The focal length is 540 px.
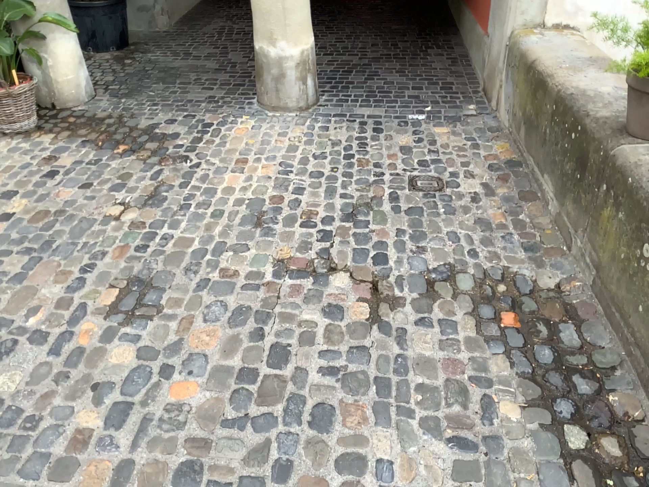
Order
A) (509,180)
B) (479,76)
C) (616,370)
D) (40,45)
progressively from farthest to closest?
(479,76) > (40,45) > (509,180) > (616,370)

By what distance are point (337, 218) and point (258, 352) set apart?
0.98 meters

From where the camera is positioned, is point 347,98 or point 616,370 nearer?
point 616,370

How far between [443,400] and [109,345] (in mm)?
1250

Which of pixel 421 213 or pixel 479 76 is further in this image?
pixel 479 76

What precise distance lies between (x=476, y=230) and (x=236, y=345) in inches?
52.3

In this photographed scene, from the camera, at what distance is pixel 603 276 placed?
6.72ft

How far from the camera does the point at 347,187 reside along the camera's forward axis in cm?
300

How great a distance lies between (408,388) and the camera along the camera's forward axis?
186 cm

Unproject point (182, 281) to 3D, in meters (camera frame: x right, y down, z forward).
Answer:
(-0.60, 0.17, 2.35)

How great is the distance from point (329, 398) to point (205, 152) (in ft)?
6.74

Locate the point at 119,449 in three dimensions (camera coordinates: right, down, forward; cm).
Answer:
(-62, 64, 167)

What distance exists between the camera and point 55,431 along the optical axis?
173 centimetres

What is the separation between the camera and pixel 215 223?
8.96 ft

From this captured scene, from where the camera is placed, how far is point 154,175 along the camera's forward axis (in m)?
3.16

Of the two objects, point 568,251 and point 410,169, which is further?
point 410,169

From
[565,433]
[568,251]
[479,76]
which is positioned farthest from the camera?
[479,76]

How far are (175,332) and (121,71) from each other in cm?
347

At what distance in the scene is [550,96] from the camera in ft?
8.68

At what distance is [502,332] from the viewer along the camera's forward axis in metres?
2.09

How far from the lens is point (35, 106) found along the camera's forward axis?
3693mm

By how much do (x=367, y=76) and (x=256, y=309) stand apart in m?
2.84

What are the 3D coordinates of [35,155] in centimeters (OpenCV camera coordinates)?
(-181, -57, 343)
